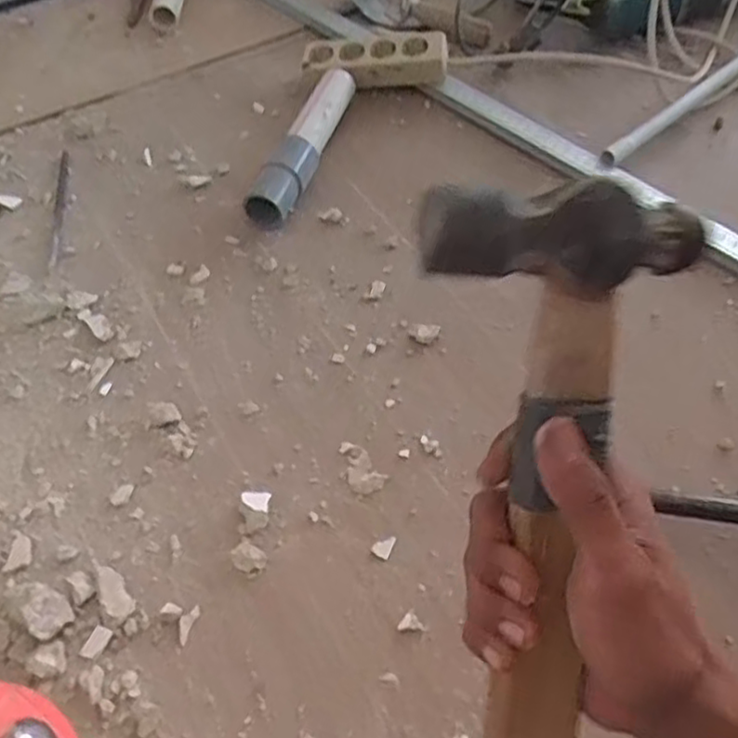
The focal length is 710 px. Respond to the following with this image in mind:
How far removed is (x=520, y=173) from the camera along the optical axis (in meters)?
0.953

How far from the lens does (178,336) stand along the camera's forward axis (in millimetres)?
764

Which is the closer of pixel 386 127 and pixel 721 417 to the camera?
pixel 721 417

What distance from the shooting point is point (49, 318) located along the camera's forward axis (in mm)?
773

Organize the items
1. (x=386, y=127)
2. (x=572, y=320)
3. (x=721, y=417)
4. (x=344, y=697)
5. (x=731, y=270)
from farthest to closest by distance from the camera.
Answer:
(x=386, y=127) > (x=731, y=270) > (x=721, y=417) > (x=344, y=697) > (x=572, y=320)

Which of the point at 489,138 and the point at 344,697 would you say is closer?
the point at 344,697

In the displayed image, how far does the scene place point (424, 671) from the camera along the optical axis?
562mm

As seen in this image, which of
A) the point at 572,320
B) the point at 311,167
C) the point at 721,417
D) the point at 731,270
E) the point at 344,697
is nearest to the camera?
the point at 572,320

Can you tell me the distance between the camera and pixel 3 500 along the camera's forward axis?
25.62 inches

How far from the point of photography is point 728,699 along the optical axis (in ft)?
0.874

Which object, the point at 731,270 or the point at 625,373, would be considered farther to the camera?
the point at 731,270

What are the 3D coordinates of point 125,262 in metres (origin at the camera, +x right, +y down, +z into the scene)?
(-0.282, -0.123, 0.825)

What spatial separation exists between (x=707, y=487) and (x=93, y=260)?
0.695m

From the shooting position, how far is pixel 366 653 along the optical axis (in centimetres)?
57.1

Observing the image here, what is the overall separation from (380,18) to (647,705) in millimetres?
1027

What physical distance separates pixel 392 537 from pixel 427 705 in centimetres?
13.6

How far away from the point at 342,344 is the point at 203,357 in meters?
0.147

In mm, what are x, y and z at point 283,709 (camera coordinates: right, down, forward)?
(-66, 261, 545)

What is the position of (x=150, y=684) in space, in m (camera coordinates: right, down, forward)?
(-0.171, 0.246, 0.555)

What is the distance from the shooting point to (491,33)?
102.7 centimetres

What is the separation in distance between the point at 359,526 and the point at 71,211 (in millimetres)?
552

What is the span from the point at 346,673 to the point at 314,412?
245 mm

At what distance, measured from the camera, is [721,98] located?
979 mm
